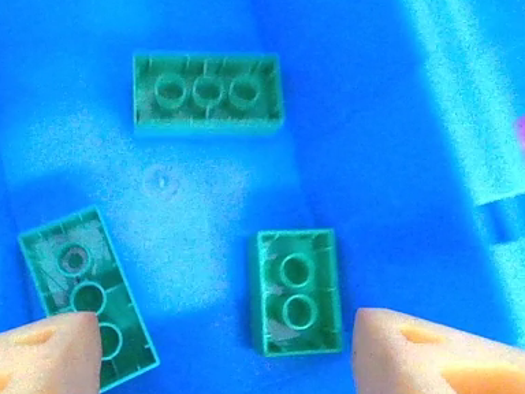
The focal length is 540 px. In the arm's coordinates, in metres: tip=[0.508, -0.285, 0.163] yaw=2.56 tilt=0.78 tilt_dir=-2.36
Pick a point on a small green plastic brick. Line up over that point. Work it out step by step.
Small green plastic brick: at (69, 253)
Where the gripper would land: (160, 324)
Offset right in the image ≈ -0.038 m
Offset up in the image ≈ 0.027 m
Image right, in the arm's axes = (cos(yaw), sin(yaw)) = (cos(2.56), sin(2.56)) = (-0.836, 0.549)
Image up, in the arm's axes = (-sin(yaw), cos(yaw)) = (-0.549, -0.836)
Move = offset right · image right + offset up · image up = -0.038 · (-0.836, 0.549) + 0.027 · (-0.549, -0.836) = (0.017, -0.043) m
Target = tip + move = (0.508, -0.285) + (0.017, -0.043) = (0.525, -0.328) m
Distance to move = √(0.017² + (-0.043)²) = 0.046 m
Lined up before the move (within 0.02 m)? 0.046 ≥ 0.02, so no
